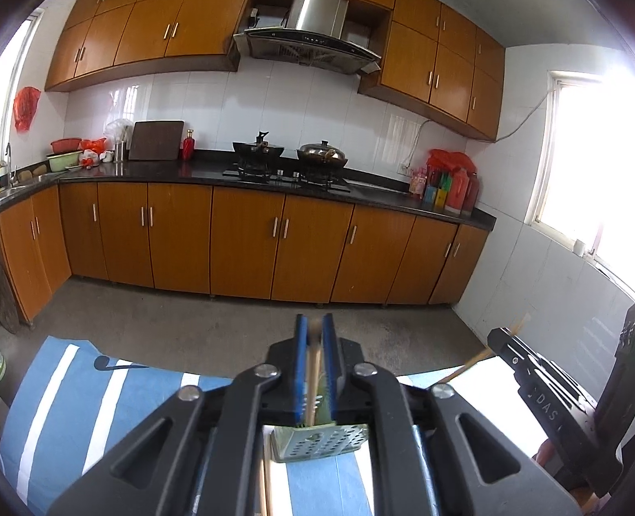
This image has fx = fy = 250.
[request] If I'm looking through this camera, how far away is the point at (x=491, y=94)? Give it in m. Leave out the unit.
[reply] 1.29
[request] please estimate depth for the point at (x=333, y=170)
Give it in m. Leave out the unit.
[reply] 1.46
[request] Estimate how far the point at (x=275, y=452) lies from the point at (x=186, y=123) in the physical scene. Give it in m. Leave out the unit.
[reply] 1.88
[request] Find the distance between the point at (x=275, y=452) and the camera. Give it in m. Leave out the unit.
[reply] 0.26
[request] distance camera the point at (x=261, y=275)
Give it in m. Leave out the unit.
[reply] 1.42
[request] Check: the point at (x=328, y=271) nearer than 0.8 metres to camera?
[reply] no
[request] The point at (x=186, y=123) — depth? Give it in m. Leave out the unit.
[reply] 1.41
